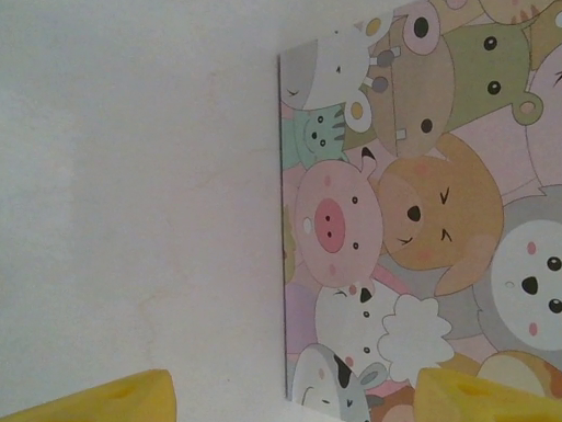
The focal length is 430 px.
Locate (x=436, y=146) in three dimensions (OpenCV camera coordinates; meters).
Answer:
(0.063, -0.026, 0.174)

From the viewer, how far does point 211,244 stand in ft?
0.72

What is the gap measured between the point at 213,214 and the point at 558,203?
0.488 ft

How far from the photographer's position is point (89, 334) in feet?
0.57

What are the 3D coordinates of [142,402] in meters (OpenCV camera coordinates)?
(-0.025, 0.034, 0.075)

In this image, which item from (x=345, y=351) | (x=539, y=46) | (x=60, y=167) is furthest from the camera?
(x=345, y=351)

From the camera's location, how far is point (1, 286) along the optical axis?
0.15m

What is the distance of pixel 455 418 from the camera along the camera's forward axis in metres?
0.07

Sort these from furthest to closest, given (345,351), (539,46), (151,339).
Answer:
(345,351) → (151,339) → (539,46)

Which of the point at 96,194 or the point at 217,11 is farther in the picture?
the point at 217,11

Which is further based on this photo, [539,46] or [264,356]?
[264,356]

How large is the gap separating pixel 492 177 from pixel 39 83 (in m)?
0.17

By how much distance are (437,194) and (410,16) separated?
0.07 m

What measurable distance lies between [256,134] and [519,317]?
0.16 metres

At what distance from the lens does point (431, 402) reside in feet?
0.27

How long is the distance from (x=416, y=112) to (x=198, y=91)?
10.4 cm

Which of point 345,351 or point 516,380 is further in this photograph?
point 345,351

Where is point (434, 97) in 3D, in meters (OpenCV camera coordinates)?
(0.061, -0.045, 0.173)

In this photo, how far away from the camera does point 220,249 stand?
223 mm

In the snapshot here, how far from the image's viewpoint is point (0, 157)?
0.15 m

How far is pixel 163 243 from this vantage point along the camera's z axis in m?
0.20

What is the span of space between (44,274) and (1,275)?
1.4 cm

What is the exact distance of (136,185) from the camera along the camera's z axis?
18.9 centimetres
